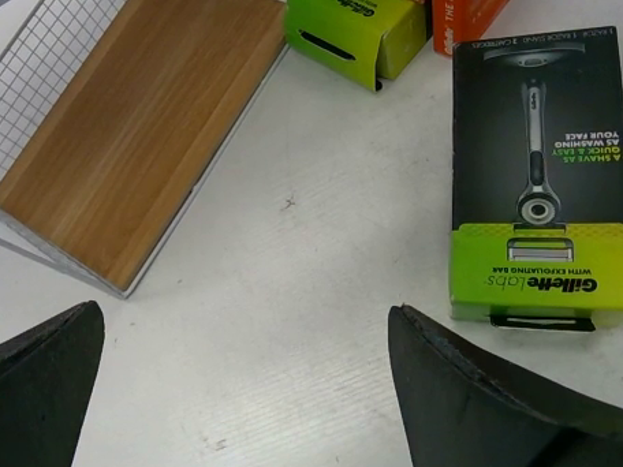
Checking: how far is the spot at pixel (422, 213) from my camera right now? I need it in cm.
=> 39.6 centimetres.
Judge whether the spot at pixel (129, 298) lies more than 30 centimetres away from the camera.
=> Yes.
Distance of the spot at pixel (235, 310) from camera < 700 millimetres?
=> Yes.
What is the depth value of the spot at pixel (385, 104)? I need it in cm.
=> 43.5 centimetres.
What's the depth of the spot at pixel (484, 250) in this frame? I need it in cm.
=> 32.2 centimetres.
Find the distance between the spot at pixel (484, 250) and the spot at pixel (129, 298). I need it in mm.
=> 275 millimetres.
